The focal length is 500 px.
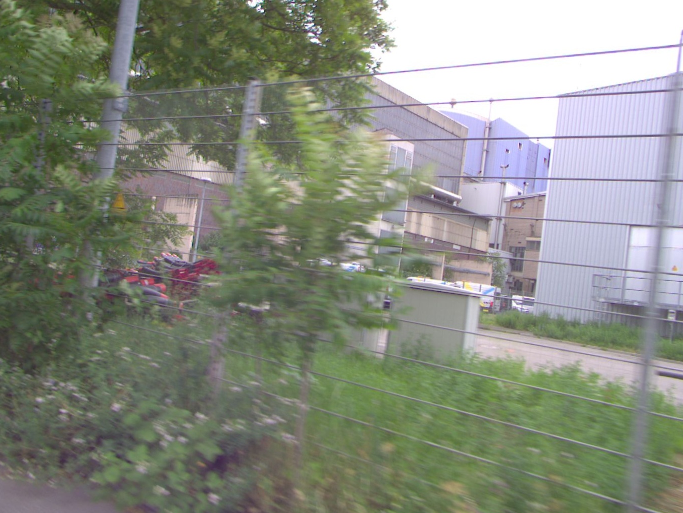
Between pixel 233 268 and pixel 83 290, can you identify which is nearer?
pixel 233 268

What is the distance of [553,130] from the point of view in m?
2.53

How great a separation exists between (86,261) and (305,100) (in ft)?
10.4

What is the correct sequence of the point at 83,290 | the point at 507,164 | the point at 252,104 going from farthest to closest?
1. the point at 83,290
2. the point at 252,104
3. the point at 507,164

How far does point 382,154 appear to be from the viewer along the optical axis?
8.38 ft

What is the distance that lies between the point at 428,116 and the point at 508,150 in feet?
1.51

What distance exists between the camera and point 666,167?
228 cm

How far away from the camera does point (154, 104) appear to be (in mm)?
5613

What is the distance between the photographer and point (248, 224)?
122 inches

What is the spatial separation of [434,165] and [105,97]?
9.88 feet

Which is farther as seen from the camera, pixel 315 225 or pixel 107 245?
pixel 107 245

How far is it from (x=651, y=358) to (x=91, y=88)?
4.28 m

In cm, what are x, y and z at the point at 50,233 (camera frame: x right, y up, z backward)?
(-221, 17, -369)

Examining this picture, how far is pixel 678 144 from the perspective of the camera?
7.38 ft

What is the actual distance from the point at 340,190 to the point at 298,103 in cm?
48

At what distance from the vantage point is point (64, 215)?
4121mm

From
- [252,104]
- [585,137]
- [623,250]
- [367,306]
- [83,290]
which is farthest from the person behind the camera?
[623,250]

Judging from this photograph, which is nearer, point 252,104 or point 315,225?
point 315,225

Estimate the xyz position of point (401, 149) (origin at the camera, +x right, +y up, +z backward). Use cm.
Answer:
(34, 59, -288)

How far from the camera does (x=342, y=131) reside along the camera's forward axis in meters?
2.85

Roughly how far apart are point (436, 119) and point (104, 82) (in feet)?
9.45

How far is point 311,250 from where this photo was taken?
2.63m

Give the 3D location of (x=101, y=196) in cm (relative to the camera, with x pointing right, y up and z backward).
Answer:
(-186, 45, -379)
